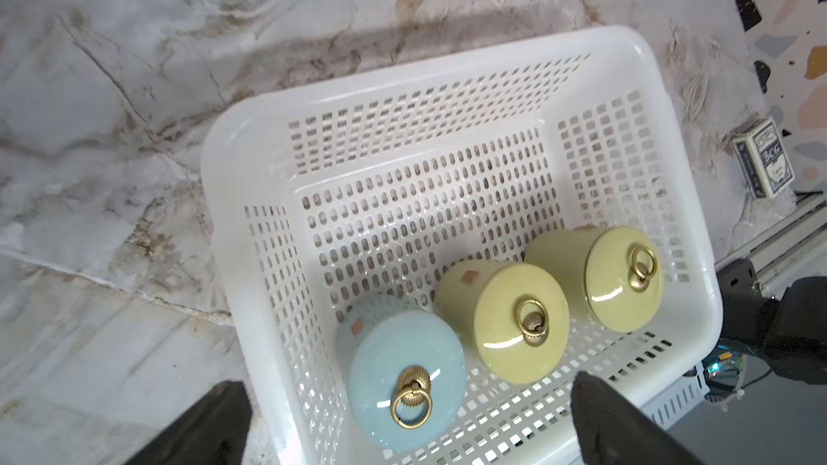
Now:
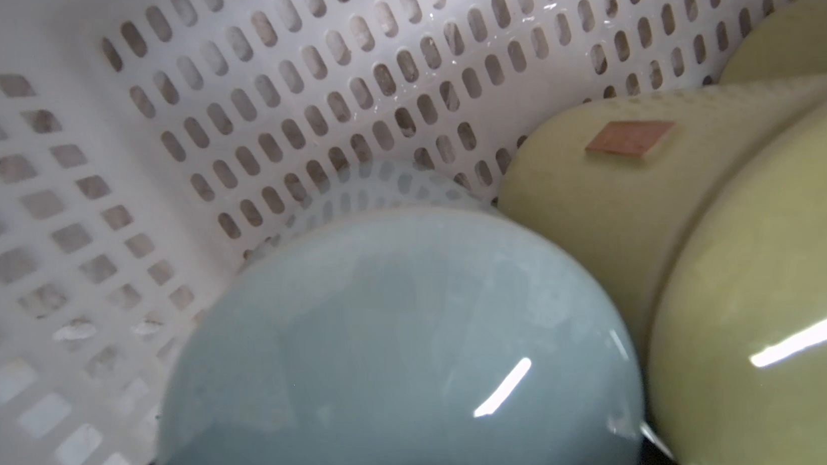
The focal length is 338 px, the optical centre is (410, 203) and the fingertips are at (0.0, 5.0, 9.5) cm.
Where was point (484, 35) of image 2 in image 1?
[442, 221]
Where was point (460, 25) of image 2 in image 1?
[434, 216]
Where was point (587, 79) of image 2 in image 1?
[478, 244]
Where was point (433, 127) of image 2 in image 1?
[419, 251]
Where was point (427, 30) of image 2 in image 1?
[422, 215]
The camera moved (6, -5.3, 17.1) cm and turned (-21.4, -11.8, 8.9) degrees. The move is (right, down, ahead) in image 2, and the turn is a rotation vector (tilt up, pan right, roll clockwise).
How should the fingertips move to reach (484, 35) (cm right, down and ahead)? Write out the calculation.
Same point in image 1: (442, 221)
Lens distortion: small, but non-square pixels can throw off triangulation
Depth by eye: about 12.0 cm
Right of the camera: about 2.6 cm
Down from the camera: about -5.6 cm
From the fingertips = (right, down, depth) - fingertips = (2.6, -5.6, 12.0) - (0.0, 5.0, 9.5) = (2.6, -10.6, 2.5) cm
Between the fingers? no
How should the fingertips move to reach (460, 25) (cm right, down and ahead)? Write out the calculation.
Same point in image 1: (434, 216)
Lens distortion: small, but non-square pixels can throw off triangulation
Depth by eye: about 11.8 cm
Right of the camera: about 1.7 cm
Down from the camera: about -5.8 cm
From the fingertips = (right, down, depth) - fingertips = (1.7, -5.8, 11.8) - (0.0, 5.0, 9.5) = (1.7, -10.8, 2.3) cm
Between the fingers? no
